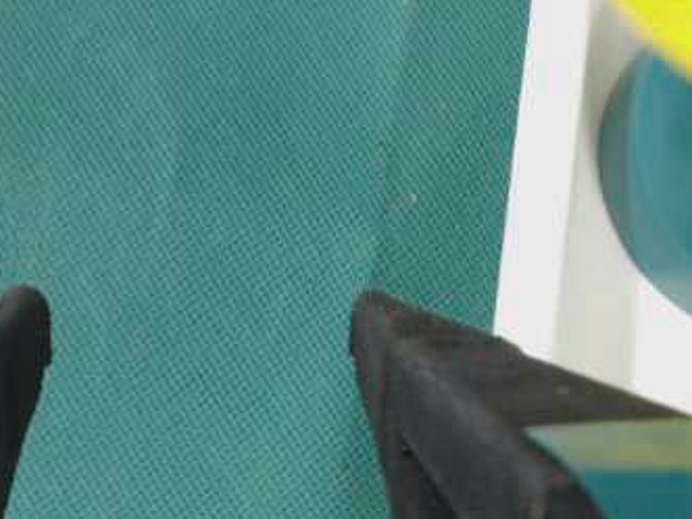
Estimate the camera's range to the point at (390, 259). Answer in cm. 26.8
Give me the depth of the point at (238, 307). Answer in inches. 10.2
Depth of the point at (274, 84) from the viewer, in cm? 27.3
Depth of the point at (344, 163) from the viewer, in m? 0.271
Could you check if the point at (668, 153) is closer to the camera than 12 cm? no
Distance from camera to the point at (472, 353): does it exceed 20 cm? no
